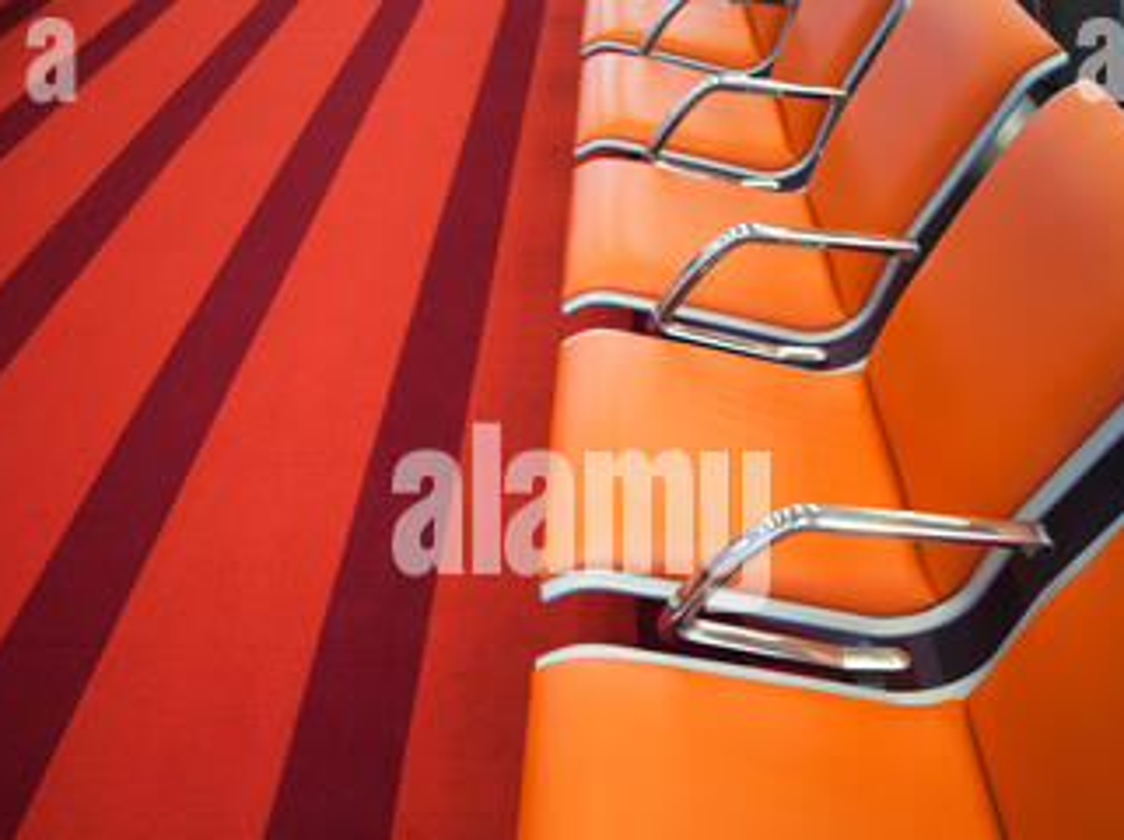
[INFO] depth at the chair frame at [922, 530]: 85 cm
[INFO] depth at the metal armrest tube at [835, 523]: 85 cm
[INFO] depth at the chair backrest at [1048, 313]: 87 cm
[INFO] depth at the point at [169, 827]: 111 cm
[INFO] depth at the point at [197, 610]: 131 cm
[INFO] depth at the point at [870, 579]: 95 cm
